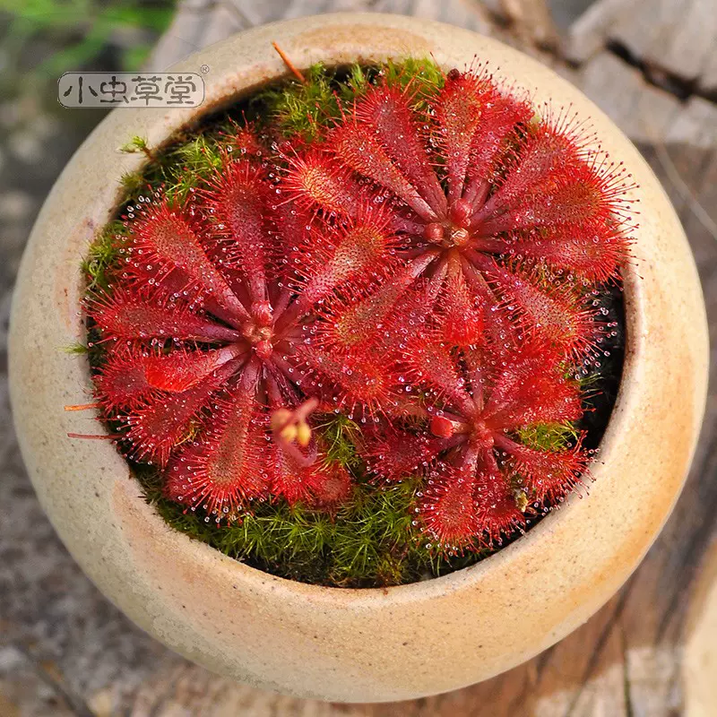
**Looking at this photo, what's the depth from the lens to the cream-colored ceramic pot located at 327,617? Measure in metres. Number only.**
0.15

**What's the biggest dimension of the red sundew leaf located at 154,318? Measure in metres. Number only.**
0.02

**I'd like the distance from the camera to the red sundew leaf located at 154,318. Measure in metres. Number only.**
0.14

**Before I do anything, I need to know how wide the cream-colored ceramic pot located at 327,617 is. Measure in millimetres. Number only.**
90

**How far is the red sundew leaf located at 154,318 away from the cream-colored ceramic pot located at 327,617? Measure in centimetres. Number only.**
4

